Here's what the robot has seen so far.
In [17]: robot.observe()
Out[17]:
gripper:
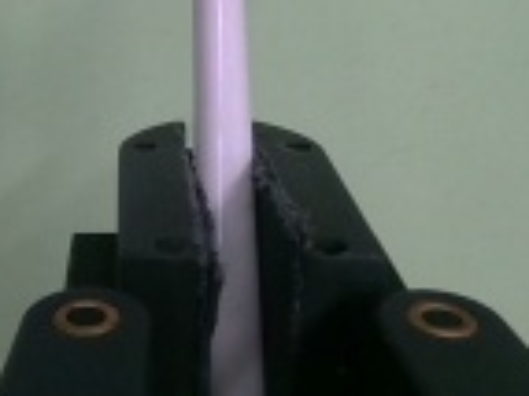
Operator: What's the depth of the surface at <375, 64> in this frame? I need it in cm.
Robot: The camera's distance to the surface at <375, 64> comes out to 18.6 cm.
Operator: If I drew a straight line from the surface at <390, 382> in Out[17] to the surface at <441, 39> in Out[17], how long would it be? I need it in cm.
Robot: Taking depth into account, the surface at <390, 382> in Out[17] and the surface at <441, 39> in Out[17] are 14.2 cm apart.
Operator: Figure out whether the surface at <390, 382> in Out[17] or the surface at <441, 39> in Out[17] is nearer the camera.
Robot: Of the two, the surface at <441, 39> in Out[17] and the surface at <390, 382> in Out[17], the one nearest the camera is the surface at <390, 382> in Out[17].
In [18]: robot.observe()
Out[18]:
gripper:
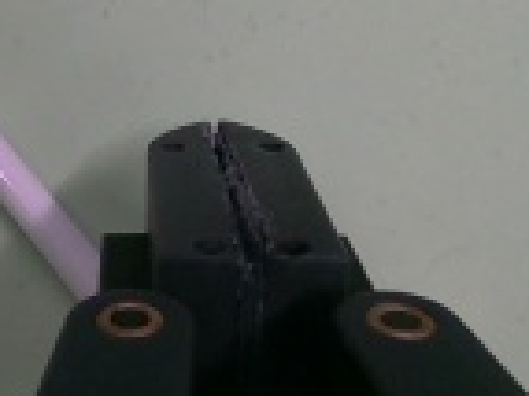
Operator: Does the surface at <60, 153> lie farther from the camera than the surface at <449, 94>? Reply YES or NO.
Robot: NO
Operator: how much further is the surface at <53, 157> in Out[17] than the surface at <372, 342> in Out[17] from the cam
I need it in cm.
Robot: Measured from the camera, the surface at <53, 157> in Out[17] sits behind the surface at <372, 342> in Out[17] by 8.8 cm.
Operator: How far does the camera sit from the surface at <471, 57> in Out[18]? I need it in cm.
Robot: Relative to the camera, the surface at <471, 57> in Out[18] sits at a depth of 14.2 cm.
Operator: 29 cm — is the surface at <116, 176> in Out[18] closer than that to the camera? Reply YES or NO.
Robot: YES
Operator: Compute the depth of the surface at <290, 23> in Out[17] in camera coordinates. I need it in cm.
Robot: From the lens, the surface at <290, 23> in Out[17] is about 18.5 cm away.
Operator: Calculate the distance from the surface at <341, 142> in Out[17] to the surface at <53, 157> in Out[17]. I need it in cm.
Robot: The Euclidean distance from the surface at <341, 142> in Out[17] to the surface at <53, 157> in Out[17] measures 6.2 cm.
